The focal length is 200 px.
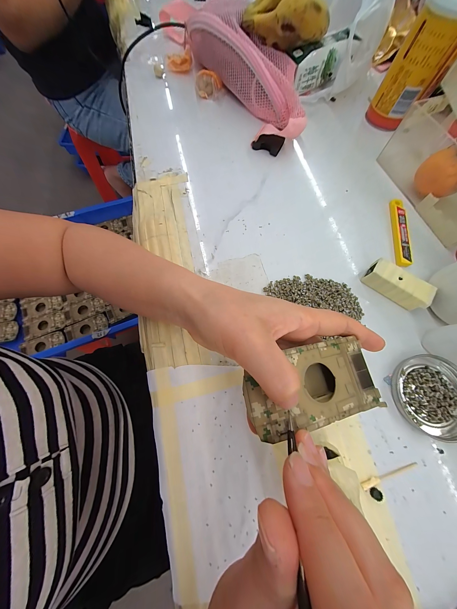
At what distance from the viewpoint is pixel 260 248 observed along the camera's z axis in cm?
26.8

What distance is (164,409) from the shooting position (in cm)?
20.6

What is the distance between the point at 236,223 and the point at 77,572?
17.03 inches

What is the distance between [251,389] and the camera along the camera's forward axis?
0.408 ft

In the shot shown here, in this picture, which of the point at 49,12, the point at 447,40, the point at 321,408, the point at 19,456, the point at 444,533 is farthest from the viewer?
the point at 49,12

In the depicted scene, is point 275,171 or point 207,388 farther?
point 275,171

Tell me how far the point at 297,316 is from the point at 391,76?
41.8 cm

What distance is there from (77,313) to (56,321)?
5.4cm

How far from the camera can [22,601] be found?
0.13m

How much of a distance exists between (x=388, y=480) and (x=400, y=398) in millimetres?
76

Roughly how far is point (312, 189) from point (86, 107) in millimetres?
807

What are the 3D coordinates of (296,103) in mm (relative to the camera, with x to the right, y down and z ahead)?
(101, -297, 300)

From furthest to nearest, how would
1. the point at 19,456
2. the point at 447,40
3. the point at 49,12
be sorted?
the point at 49,12
the point at 447,40
the point at 19,456

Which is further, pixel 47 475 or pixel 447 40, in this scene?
pixel 447 40

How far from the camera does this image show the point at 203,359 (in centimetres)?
22.1

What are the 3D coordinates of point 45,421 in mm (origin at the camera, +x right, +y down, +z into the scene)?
(-159, 102, 177)

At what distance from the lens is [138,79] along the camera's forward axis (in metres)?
0.38

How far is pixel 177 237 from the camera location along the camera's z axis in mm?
268

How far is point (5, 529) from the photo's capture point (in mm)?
138

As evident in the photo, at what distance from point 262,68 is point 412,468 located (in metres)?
0.52

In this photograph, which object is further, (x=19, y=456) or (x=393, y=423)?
(x=393, y=423)

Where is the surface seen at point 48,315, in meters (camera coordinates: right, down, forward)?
(-0.454, 0.027, 0.512)

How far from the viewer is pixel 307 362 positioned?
13.7 centimetres
